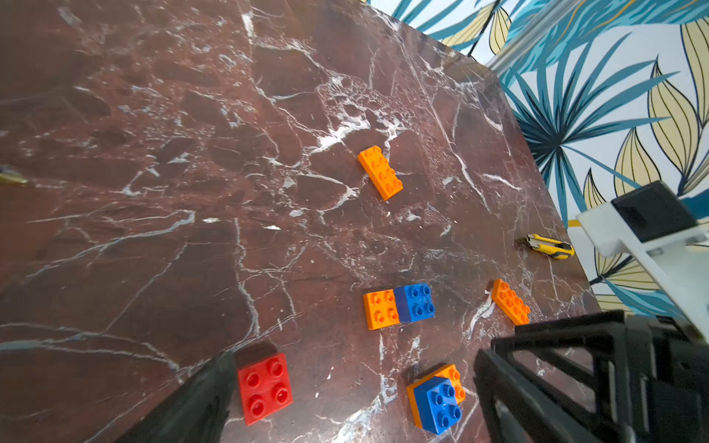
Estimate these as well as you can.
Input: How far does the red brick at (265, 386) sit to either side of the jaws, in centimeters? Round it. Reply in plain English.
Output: To be in line with the red brick at (265, 386), the fingertips should slide 6cm to the left.
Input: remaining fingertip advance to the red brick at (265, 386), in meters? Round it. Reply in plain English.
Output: The gripper's remaining advance to be level with the red brick at (265, 386) is 0.04m.
